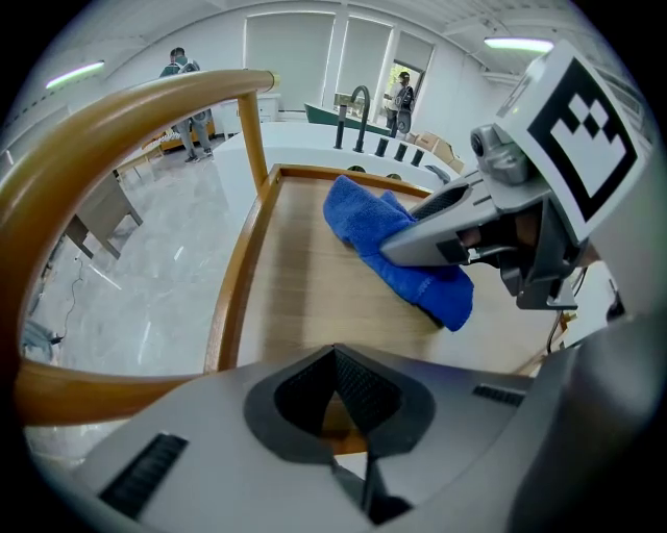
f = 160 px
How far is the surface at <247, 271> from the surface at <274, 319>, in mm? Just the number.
48
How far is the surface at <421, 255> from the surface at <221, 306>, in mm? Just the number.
148
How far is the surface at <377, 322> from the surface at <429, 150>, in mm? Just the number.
3164
